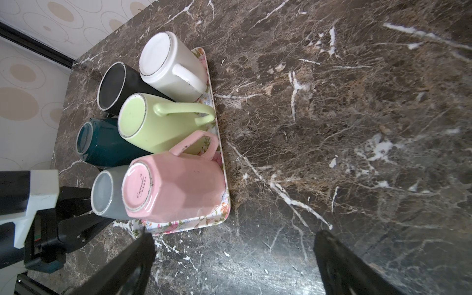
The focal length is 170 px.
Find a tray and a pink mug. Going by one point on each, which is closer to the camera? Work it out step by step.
Tray: pixel (212, 219), depth ≈ 23.7 cm
Pink mug: pixel (174, 186), depth ≈ 16.5 cm
Comparison: 16.5 < 23.7
Closer to the camera: pink mug
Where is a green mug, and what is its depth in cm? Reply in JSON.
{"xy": [156, 122], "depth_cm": 20.5}
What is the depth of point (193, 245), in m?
0.26
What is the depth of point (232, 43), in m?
0.30
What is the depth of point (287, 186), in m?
0.21
